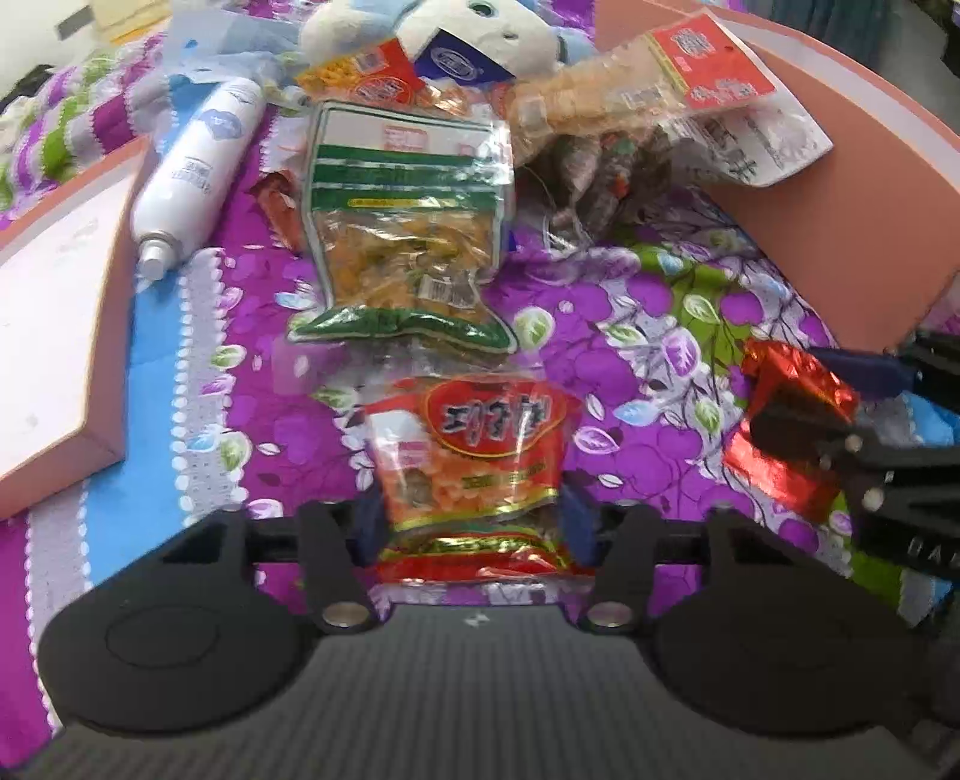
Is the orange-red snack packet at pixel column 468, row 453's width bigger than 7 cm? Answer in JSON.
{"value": false}
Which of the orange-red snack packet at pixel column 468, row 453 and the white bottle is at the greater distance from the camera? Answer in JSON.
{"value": "white bottle"}
